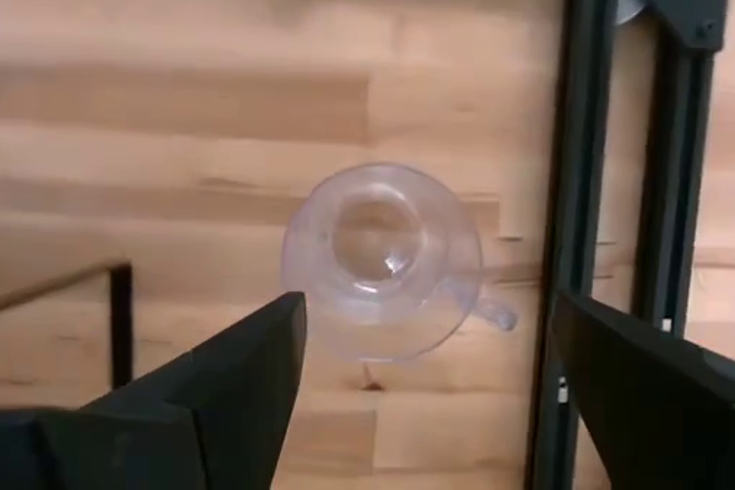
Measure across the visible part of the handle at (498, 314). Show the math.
Actual size ~ 2.6 cm
Edge pixels: (477, 302), (514, 324)
Apparent size = sqrt((514 - 477)**2 + (324 - 302)**2) = 43 px
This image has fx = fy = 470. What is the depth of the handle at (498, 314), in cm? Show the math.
Depth = focal length * actual size / apparent size = 470 * 2.6 / 43 = 28.4 cm
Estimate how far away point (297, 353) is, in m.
0.10
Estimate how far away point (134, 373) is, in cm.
24.9
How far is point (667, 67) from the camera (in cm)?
25.5
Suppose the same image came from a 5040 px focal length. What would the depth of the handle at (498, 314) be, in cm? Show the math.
Depth = focal length * actual size / apparent size = 5040 * 2.6 / 43 = 304.7 cm
